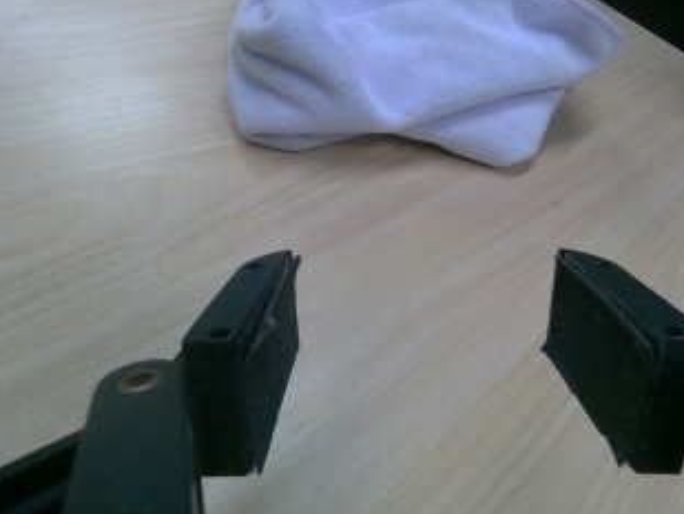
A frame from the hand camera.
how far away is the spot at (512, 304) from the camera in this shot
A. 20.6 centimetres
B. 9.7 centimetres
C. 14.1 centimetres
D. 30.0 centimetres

A. 20.6 centimetres

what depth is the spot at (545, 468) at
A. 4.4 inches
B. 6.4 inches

B. 6.4 inches

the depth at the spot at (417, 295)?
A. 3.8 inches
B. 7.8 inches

B. 7.8 inches

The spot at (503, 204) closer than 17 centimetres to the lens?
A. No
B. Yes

A. No

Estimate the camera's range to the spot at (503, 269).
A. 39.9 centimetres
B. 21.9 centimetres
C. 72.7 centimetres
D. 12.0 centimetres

B. 21.9 centimetres

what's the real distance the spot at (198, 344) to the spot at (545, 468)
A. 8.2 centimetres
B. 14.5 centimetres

B. 14.5 centimetres

